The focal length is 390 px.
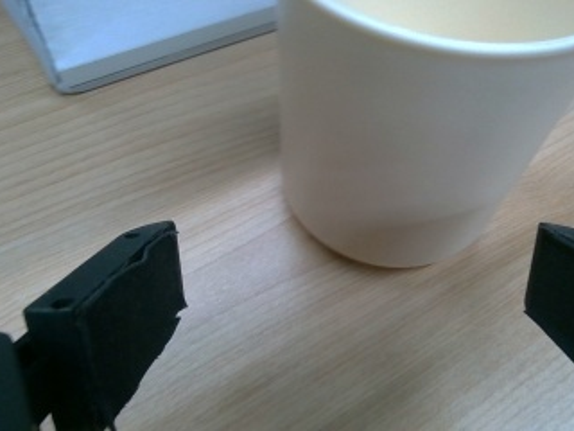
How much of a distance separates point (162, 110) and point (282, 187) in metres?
0.07

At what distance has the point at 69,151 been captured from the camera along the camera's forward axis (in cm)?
17.8

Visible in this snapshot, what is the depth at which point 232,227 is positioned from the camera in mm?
155

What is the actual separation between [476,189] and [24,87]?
0.701 ft

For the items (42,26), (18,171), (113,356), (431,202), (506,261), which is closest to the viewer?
(113,356)

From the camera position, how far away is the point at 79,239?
0.15m

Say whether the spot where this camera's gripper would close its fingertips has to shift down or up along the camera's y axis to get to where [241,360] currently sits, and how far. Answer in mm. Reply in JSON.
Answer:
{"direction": "down", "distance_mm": 39}

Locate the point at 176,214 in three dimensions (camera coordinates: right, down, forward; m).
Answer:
(-0.044, 0.000, 0.159)

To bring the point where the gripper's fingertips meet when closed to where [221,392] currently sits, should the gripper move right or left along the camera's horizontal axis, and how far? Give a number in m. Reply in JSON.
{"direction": "left", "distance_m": 0.038}

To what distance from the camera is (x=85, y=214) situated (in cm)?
16.0

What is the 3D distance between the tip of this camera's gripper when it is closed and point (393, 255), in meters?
0.03

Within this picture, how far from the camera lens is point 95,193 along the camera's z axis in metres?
0.17

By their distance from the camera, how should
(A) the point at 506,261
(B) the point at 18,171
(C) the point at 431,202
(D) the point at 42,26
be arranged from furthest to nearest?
(D) the point at 42,26 > (B) the point at 18,171 > (A) the point at 506,261 > (C) the point at 431,202

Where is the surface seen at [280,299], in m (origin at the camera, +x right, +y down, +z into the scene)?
(-0.002, 0.030, 0.138)

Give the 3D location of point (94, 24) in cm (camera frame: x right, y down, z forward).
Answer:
(-9.8, -9.7, 20.5)

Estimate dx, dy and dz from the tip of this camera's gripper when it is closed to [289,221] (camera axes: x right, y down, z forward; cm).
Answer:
(-1.6, -0.5, 4.3)

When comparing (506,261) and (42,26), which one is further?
(42,26)

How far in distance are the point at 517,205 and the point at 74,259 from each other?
17.6cm

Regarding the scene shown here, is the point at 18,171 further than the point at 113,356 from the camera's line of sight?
Yes

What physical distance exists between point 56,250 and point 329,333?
106 millimetres

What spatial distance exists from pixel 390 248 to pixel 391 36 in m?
0.07

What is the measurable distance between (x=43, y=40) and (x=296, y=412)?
205 millimetres

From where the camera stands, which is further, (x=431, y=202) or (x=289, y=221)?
(x=289, y=221)

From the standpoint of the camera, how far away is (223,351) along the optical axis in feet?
0.42

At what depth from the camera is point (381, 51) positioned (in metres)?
0.08

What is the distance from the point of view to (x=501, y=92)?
0.08m

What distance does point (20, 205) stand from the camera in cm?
16.3
